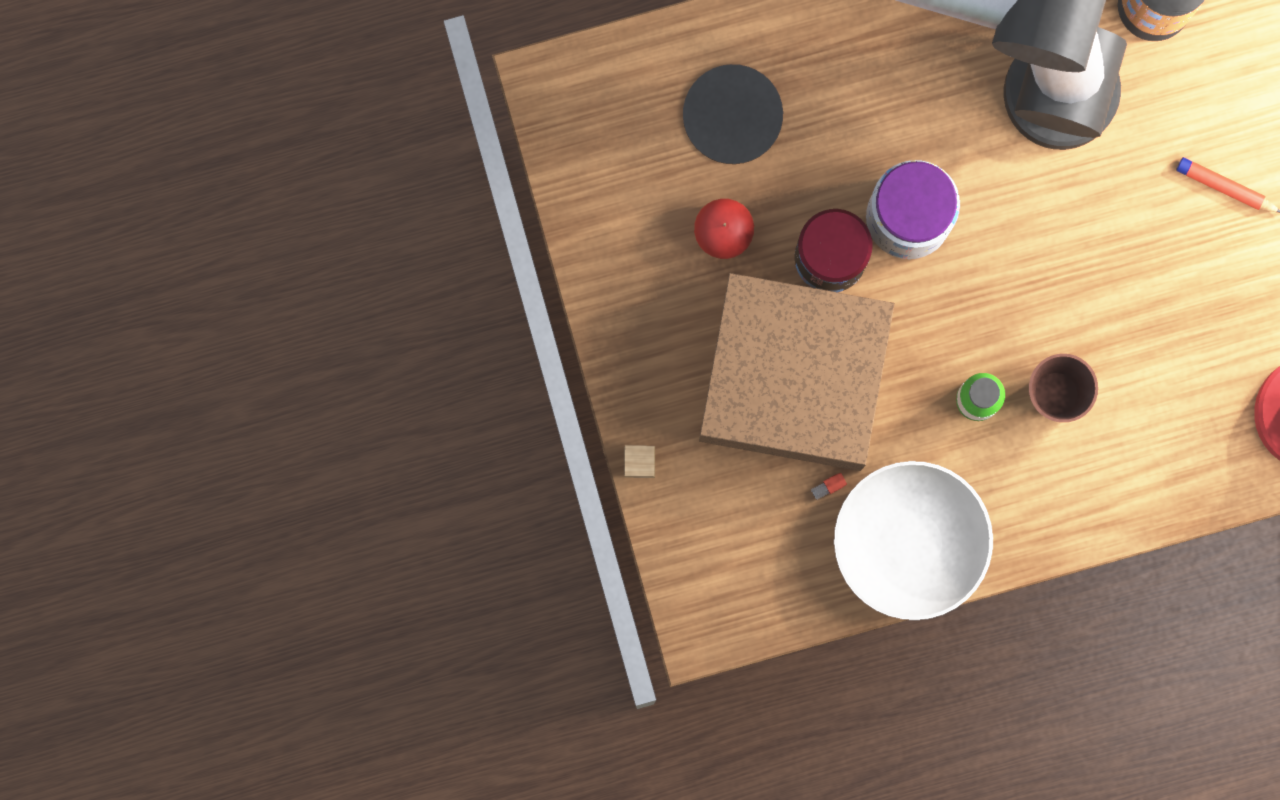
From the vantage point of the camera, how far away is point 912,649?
15.828 ft

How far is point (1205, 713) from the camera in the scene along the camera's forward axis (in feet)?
15.809

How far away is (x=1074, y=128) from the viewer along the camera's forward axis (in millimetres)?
4145

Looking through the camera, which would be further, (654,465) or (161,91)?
(161,91)

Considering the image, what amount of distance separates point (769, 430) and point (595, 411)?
0.662ft

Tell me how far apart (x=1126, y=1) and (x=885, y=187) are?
1.059 ft

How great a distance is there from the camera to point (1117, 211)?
4244 millimetres

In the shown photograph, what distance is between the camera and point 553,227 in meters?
4.243

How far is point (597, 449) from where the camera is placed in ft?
15.889

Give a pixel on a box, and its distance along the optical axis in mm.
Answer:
(796,372), 4133 mm

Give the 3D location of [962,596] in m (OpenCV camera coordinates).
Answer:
(0.324, 0.197, 4.170)

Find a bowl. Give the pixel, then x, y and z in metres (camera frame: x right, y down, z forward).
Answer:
[913,540], at (0.278, 0.143, 4.214)

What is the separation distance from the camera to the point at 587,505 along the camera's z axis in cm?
401.2

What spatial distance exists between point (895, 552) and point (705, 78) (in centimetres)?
52.2

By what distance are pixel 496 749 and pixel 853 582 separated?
77.8 centimetres

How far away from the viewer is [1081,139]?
4.215 m

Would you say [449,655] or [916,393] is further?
[449,655]

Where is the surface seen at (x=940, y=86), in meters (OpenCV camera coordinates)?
(0.308, -0.321, 4.254)
